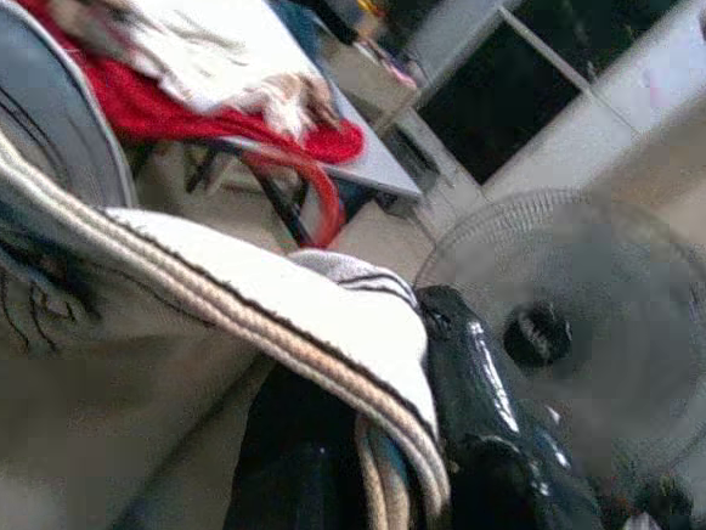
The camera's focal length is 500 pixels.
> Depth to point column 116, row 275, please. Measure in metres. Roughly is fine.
Estimated at 0.07 metres.
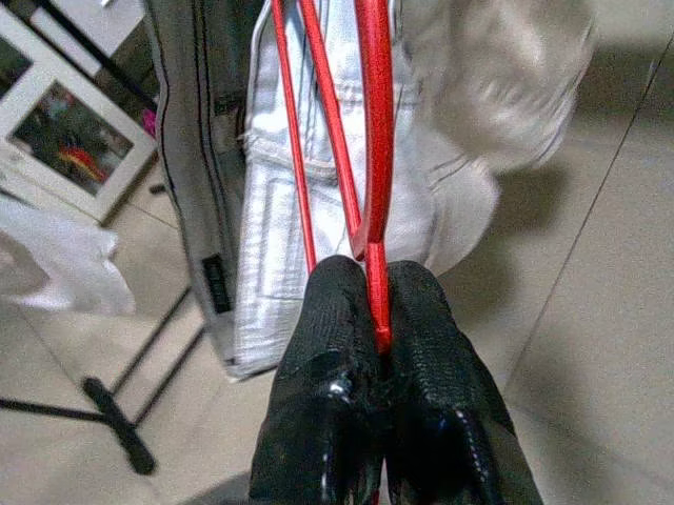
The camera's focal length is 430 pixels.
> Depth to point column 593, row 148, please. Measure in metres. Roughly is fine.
Estimated at 0.88 metres.
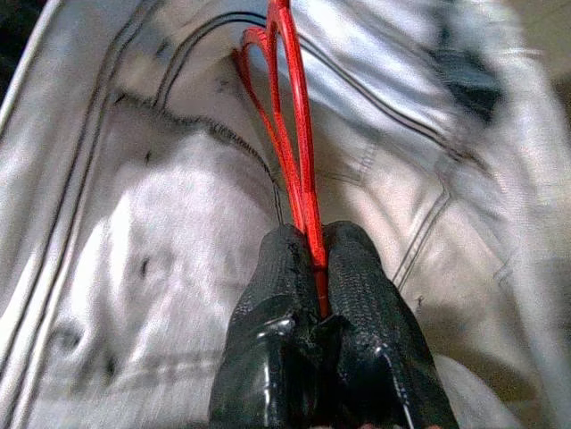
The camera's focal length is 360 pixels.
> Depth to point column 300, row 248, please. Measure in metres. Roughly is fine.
Estimated at 0.08 metres.
